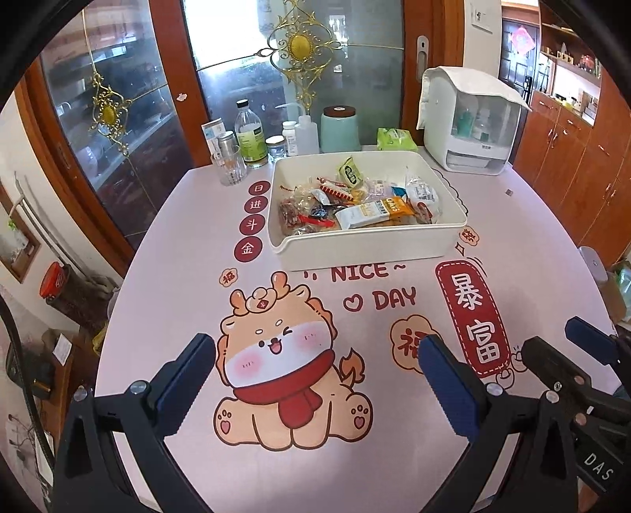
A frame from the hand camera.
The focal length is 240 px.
### distance camera the surface at (244, 440)
242 mm.

### distance camera the surface at (358, 215)
385 mm.

### distance camera the surface at (219, 109)
570 mm.

### distance camera the surface at (182, 210)
548 mm.

